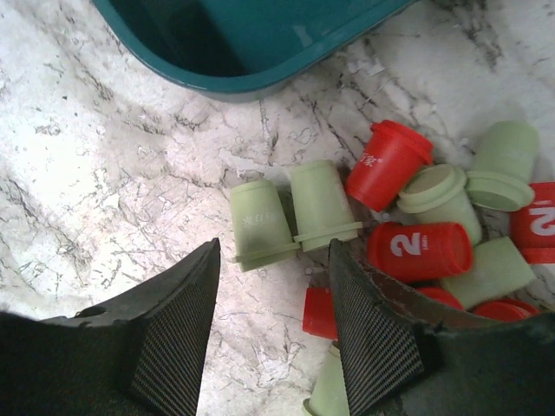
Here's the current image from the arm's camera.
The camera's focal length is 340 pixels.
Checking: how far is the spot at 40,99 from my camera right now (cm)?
18.9 cm
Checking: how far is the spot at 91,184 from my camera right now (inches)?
7.6 in
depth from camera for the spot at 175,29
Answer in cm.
18.5 cm
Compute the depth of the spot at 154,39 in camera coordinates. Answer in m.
0.173 m
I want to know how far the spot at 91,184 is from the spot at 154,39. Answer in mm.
87 mm
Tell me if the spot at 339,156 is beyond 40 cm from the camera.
no
